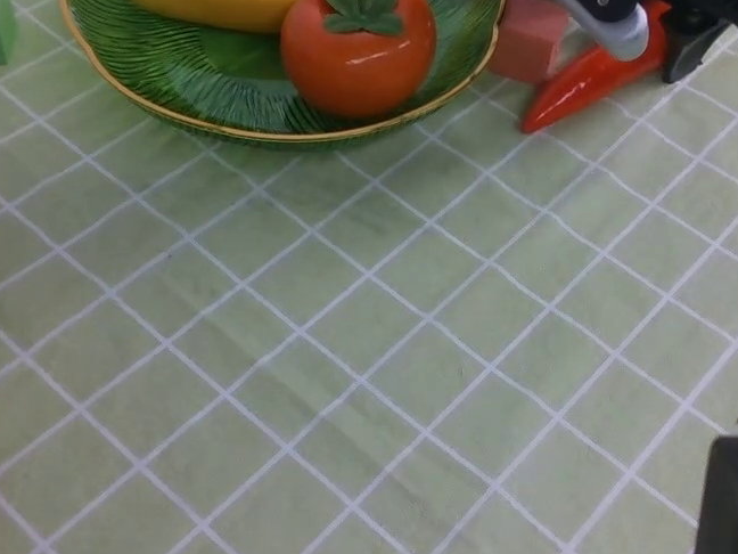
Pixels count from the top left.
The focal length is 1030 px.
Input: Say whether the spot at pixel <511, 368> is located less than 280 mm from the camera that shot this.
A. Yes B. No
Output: B
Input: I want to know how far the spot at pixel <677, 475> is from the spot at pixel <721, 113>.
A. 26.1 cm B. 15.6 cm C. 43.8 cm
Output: A
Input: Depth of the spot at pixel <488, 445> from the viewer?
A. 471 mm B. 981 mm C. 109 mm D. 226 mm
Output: A
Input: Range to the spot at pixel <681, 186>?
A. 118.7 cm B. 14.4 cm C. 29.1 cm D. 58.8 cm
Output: D
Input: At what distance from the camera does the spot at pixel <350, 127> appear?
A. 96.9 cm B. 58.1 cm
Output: B
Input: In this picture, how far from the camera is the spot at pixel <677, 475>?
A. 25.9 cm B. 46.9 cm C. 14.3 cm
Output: B
